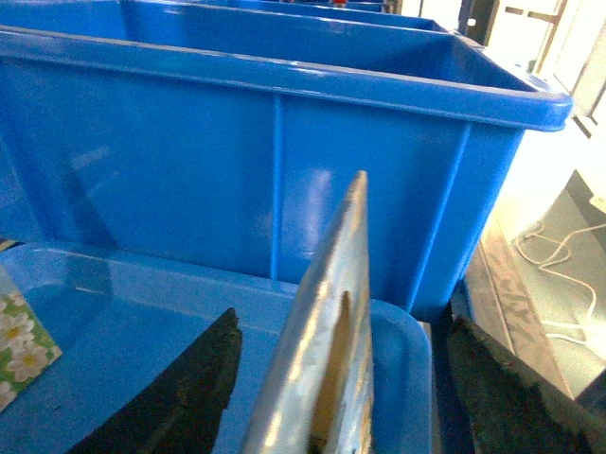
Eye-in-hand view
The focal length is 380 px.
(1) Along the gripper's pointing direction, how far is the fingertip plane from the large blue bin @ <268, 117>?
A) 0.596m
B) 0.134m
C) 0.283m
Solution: B)
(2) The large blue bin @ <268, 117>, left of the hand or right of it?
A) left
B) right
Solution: A)
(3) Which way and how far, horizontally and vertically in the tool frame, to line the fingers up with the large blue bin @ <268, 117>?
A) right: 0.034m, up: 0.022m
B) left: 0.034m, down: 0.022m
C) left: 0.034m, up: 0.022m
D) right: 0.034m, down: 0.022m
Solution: C)
